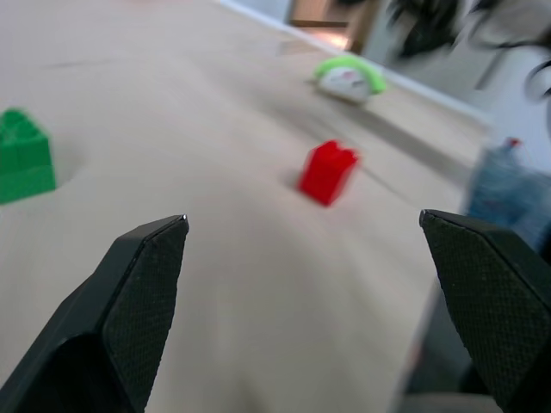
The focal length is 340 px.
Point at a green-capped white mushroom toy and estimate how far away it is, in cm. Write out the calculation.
Pixel: (347, 77)
Opposite edges: (318, 67), (384, 90)
Size in pixels = √((384 − 318)² + (90 − 67)²) = 70 px
Physical size ≈ 9.7 cm
Depth = focal length × physical size / size in pixels = 340 × 9.7 / 70 = 47.1 cm
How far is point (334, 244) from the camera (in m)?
0.236
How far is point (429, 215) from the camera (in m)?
0.098
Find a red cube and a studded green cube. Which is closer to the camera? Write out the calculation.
Red cube: at (331, 163), depth ≈ 24.9 cm
Studded green cube: at (27, 175), depth ≈ 19.1 cm
Compare the depths: 19.1 < 24.9
Answer: studded green cube
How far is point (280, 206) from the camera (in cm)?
25.3
